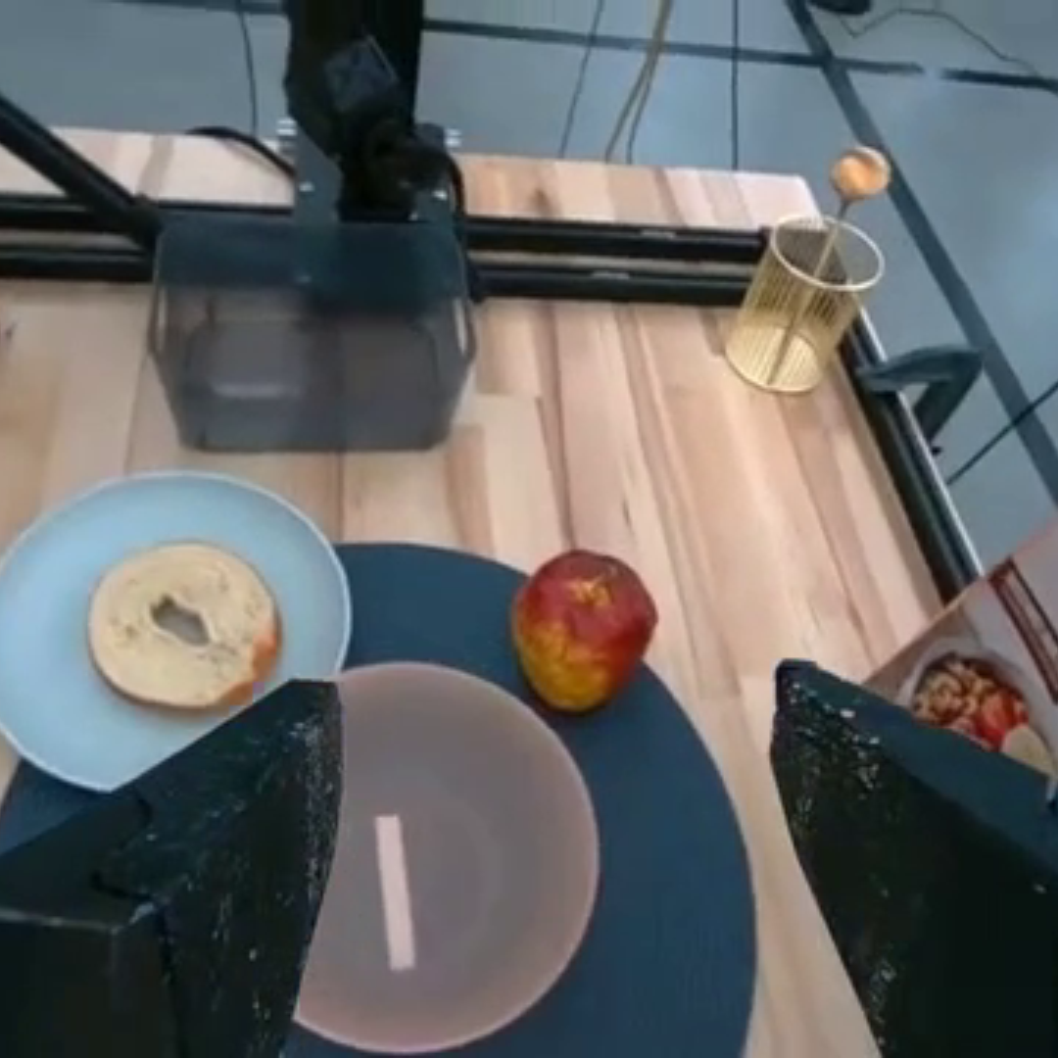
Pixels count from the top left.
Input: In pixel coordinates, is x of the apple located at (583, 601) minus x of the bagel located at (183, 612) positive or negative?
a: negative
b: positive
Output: b
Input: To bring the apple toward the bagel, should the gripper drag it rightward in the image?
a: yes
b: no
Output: b
